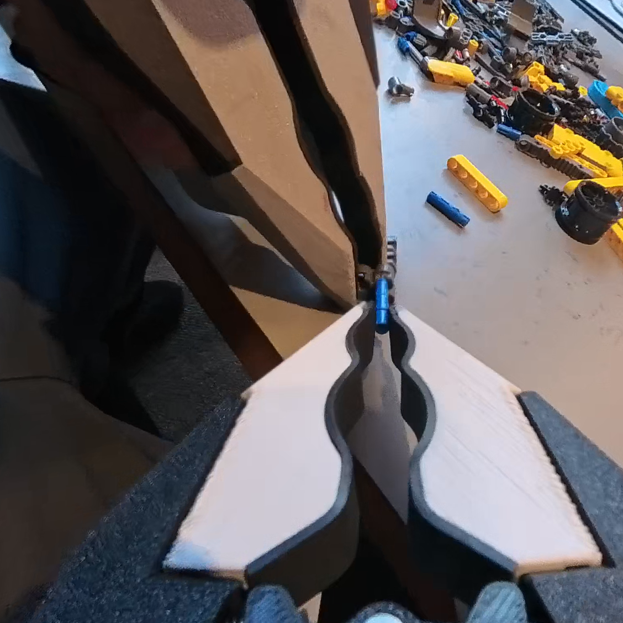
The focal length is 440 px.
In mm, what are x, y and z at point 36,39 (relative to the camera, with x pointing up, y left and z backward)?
(79, 77, -158)

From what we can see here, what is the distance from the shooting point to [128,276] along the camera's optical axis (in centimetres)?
39.8

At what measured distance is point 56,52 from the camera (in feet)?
0.492

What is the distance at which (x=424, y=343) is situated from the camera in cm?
11.1

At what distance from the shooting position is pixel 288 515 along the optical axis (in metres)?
0.069

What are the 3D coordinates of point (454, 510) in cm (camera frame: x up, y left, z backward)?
(-3.2, -2.3, -6.5)

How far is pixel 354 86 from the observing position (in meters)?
0.148

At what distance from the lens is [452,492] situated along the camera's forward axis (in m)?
0.068

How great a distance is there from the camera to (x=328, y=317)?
0.166 metres

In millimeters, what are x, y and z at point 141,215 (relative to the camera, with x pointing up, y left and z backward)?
(37, 64, -200)

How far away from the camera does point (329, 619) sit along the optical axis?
0.468ft

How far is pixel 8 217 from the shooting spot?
0.275m
